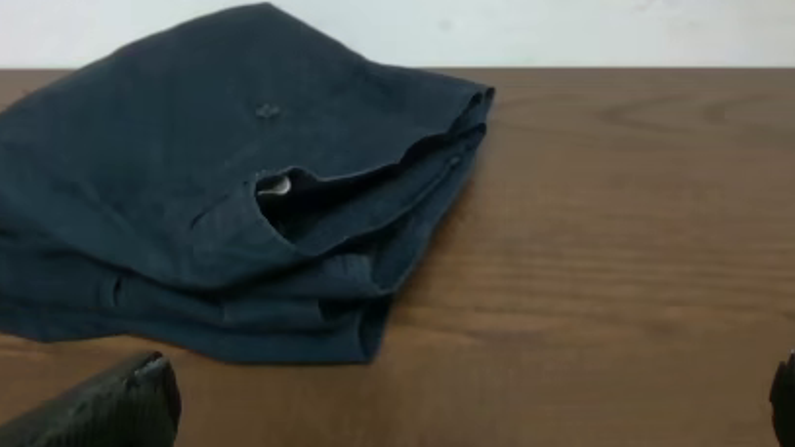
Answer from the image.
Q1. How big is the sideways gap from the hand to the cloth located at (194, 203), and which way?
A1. About 131 mm left.

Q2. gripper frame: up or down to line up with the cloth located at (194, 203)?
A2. It's down in the gripper's frame.

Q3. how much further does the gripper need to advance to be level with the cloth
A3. Still 181 mm.

